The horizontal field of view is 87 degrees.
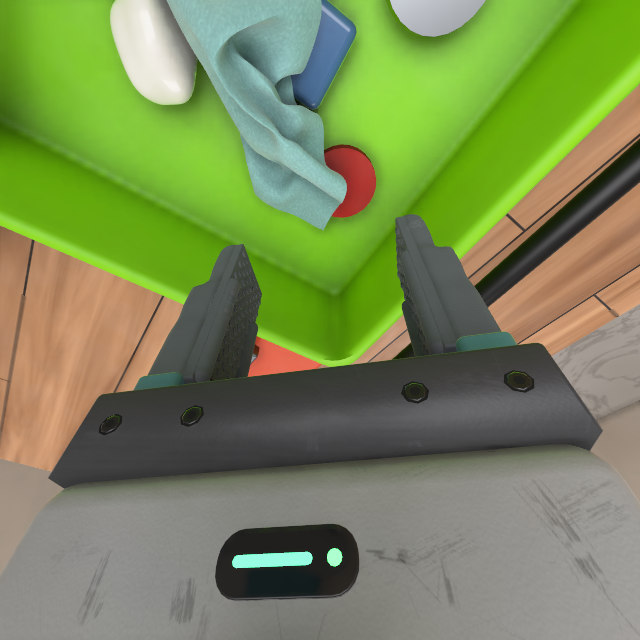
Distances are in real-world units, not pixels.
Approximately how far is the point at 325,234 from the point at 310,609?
30.1 cm

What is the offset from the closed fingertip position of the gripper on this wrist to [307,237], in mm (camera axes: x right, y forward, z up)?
(-13, 169, 51)

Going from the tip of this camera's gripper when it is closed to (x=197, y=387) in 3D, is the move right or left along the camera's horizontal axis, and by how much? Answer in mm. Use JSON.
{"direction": "left", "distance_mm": 28}

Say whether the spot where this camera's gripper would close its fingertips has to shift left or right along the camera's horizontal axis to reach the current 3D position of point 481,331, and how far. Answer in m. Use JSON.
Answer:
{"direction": "right", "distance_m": 0.038}

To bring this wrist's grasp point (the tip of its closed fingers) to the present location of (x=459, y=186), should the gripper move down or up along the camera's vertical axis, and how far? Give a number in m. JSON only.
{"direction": "up", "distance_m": 0.068}

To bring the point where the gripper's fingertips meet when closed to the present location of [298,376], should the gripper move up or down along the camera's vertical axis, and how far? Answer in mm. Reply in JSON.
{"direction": "down", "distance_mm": 39}

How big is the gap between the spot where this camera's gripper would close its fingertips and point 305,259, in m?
0.19

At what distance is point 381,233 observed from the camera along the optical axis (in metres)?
0.32

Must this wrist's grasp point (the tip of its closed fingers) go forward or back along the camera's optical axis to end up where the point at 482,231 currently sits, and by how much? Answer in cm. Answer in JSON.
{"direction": "forward", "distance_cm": 6.0}

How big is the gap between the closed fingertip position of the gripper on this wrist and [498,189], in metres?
0.13

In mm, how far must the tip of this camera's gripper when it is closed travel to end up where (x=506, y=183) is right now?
130

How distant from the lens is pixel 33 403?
521 millimetres

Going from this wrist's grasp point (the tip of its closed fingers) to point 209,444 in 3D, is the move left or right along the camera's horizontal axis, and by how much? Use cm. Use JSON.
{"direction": "left", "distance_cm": 2.1}

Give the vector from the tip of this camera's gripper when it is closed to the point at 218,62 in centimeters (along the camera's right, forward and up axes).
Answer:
(-5.9, 4.0, 11.9)

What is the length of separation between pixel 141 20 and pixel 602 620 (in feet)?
0.97

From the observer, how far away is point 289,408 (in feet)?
0.21

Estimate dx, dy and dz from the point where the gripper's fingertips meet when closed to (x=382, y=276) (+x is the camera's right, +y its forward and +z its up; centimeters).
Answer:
(5.2, 13.8, 1.0)

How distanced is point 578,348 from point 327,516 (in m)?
1.92

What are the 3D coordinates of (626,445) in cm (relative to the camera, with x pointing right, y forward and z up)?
(159.1, 175.2, -65.1)

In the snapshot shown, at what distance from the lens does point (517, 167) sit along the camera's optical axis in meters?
0.20
